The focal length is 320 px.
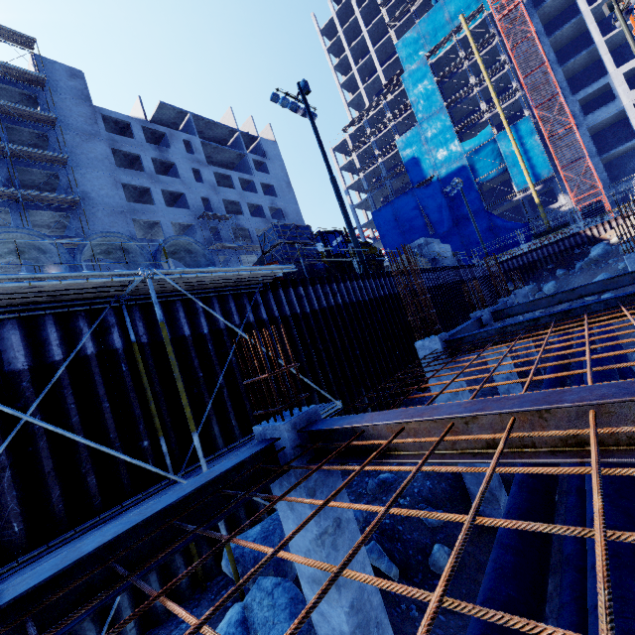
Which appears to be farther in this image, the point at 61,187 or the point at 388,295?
the point at 61,187

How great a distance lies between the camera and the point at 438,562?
6199 mm

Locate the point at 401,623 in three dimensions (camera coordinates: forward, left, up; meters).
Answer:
(5.05, -1.33, -4.87)

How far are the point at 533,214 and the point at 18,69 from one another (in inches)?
2240

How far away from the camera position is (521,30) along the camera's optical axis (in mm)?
39688

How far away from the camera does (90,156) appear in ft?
103

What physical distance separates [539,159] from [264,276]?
4561cm

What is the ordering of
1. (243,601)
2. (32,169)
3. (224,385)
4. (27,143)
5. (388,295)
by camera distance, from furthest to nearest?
1. (27,143)
2. (32,169)
3. (388,295)
4. (224,385)
5. (243,601)

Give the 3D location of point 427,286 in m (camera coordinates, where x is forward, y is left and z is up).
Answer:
(19.86, -6.86, 1.95)

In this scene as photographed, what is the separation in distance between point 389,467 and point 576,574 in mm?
3509

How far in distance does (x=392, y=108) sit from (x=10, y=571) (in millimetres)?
65628

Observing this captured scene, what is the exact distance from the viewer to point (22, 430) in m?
5.32

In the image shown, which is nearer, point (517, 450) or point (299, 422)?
point (517, 450)

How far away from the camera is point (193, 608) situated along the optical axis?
589cm

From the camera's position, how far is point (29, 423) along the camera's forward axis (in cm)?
534

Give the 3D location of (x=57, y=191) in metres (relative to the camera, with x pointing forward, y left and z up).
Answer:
(31.31, 25.69, 12.38)

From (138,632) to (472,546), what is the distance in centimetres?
656

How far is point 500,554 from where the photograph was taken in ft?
14.4

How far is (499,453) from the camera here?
1.90 metres

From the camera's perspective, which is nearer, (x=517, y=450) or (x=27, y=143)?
(x=517, y=450)

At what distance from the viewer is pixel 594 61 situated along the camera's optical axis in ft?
128

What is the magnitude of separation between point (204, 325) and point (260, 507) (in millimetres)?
4681

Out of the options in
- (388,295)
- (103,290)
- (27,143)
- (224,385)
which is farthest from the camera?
(27,143)
